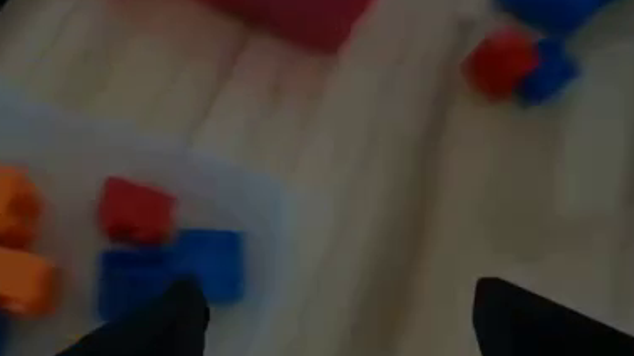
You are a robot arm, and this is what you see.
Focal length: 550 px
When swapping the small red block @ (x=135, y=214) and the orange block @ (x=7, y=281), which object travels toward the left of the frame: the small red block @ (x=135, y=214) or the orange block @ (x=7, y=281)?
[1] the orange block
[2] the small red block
2
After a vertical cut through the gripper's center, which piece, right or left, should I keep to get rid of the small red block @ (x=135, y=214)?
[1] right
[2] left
1
